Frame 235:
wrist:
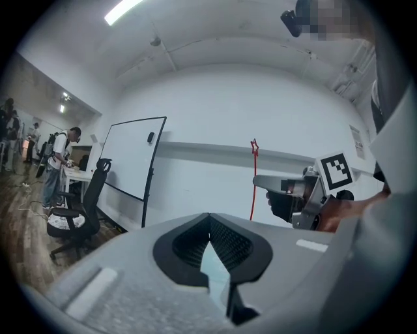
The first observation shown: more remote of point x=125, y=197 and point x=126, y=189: point x=125, y=197
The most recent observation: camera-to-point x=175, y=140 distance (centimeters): 105.6
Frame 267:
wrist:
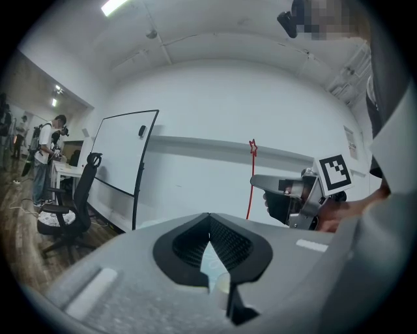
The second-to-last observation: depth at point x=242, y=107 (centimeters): 100.4
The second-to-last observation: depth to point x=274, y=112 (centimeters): 92.4
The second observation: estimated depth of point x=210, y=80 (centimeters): 110.3
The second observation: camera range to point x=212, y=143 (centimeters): 100.6
